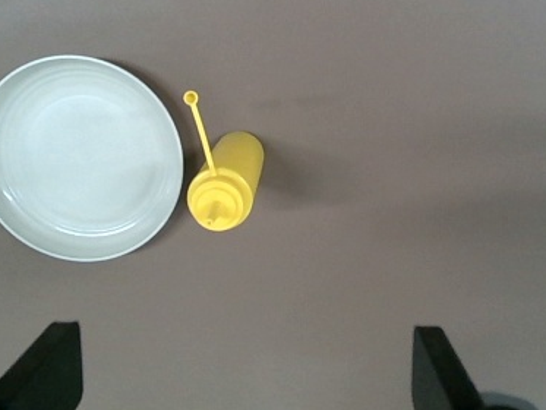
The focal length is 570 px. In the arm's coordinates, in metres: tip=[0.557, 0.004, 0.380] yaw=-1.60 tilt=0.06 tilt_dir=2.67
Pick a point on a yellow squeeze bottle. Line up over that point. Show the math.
Yellow squeeze bottle: at (221, 192)
Going straight down, the gripper lands at: (283, 127)
Gap right in the image: about -0.040 m
Gap up in the image: about -0.021 m
Image right, in the arm's axes = (cos(yaw), sin(yaw)) = (cos(-1.60), sin(-1.60)) = (-0.029, -1.000)
Image up, in the arm's axes = (-sin(yaw), cos(yaw)) = (1.000, -0.029)
Move = gap right * image right + gap up * image up = -0.040 * (-0.029, -1.000) + (-0.021) * (1.000, -0.029) = (-0.020, 0.041) m
New position = tip + move = (0.557, 0.004) + (-0.020, 0.041) = (0.537, 0.045) m
Length of the move = sqrt((-0.020)^2 + 0.041^2) = 0.046 m
Lined up before moving (within 0.02 m)? 0.046 >= 0.02, so no
